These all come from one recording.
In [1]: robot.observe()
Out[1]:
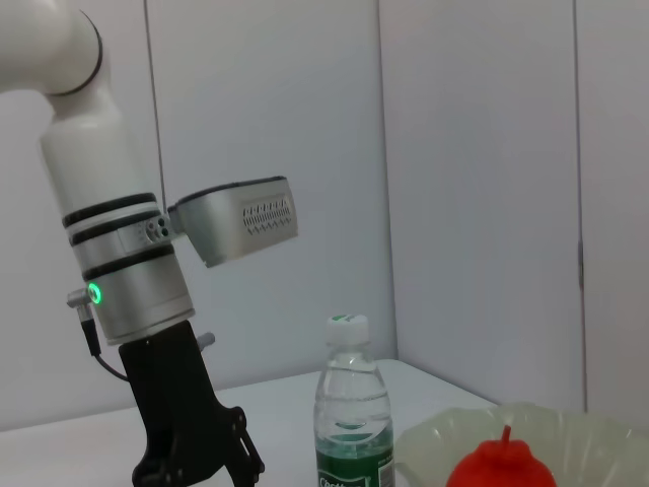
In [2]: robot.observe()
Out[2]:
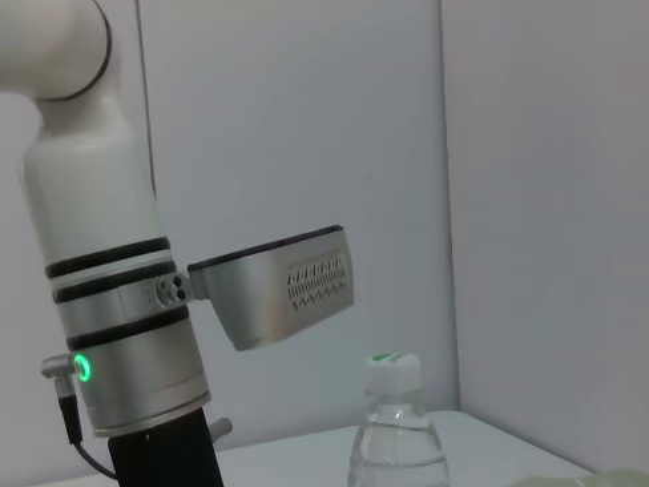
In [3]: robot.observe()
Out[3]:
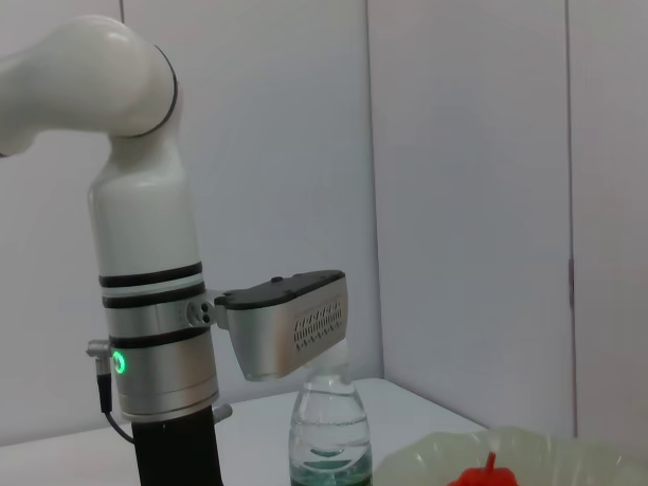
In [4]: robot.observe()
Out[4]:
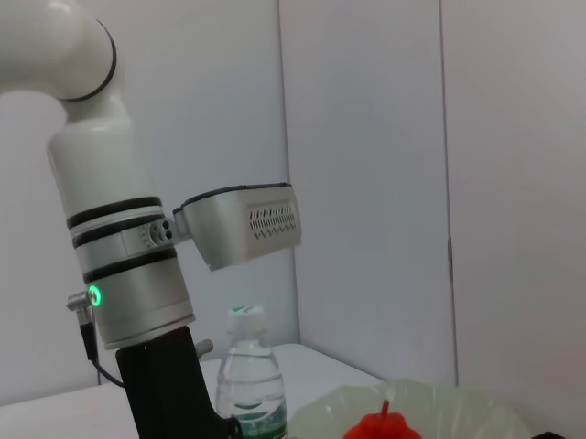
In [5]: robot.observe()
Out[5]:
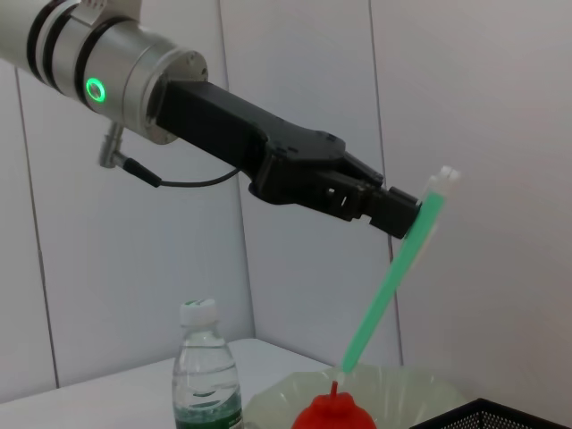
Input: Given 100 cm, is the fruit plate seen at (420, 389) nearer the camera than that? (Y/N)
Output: Y
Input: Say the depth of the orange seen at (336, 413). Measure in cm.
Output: 49.2
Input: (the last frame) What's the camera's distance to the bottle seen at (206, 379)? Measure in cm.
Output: 46.2
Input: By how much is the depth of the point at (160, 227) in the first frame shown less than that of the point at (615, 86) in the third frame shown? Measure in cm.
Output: 14.0
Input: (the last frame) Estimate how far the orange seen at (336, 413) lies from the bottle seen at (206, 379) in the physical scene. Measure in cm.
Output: 12.4
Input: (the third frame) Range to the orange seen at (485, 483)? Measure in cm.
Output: 45.5
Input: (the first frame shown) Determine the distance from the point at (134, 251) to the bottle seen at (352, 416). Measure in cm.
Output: 19.3
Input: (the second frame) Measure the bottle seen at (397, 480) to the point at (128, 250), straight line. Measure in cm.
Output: 19.0
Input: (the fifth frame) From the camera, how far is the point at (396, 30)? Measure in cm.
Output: 63.8
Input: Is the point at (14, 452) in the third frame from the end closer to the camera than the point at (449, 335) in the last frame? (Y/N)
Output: N
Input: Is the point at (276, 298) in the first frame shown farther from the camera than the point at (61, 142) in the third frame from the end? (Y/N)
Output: Y
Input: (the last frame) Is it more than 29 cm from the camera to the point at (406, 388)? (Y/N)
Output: Y
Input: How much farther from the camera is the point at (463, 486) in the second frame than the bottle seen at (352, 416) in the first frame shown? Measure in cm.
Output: 28.1
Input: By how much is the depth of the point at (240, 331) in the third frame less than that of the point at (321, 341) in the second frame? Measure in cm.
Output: 56.8
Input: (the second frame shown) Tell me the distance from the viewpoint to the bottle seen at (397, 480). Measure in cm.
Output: 44.1
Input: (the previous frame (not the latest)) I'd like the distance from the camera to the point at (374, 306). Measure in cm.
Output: 80.2
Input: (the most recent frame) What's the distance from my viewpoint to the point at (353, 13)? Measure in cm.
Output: 69.7
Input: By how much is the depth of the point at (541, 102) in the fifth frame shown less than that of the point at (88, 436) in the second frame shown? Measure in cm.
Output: 34.4
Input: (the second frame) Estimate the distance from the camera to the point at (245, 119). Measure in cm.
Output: 88.0
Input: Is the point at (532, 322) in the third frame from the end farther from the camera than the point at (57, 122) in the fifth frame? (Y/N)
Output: N
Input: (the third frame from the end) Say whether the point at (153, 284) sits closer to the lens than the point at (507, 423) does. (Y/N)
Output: Y
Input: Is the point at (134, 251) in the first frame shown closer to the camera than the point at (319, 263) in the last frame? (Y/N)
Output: Y
